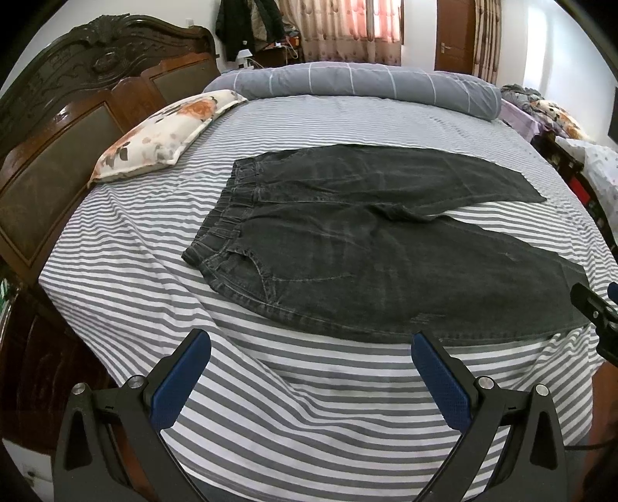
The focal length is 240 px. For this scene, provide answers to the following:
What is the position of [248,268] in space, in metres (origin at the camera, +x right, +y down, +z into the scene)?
(-0.084, 0.010, 0.315)

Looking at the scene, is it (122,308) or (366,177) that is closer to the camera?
(122,308)

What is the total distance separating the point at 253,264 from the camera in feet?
1.04

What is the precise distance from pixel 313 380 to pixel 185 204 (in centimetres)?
40.1

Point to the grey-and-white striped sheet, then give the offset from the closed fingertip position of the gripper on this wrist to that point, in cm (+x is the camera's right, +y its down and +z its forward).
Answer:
[294, 406], offset (-1.6, 11.2, 7.8)

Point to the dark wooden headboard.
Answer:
[77,100]

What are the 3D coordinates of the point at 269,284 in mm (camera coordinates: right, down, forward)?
(-53, 30, 301)

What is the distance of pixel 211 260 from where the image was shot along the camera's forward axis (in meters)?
0.32

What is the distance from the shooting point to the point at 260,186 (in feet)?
1.35

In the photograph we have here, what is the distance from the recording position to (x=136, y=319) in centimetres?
28.6

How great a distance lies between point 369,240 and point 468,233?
0.614ft

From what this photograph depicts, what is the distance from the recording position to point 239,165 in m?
0.47

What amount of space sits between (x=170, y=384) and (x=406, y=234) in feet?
1.15

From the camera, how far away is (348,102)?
794 millimetres

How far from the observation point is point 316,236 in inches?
13.42

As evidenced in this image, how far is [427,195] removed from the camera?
1.294 feet

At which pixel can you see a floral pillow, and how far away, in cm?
[162,135], 49.4 cm

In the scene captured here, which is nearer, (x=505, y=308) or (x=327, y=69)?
(x=505, y=308)

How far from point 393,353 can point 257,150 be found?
1.740ft

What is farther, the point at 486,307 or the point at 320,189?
the point at 320,189
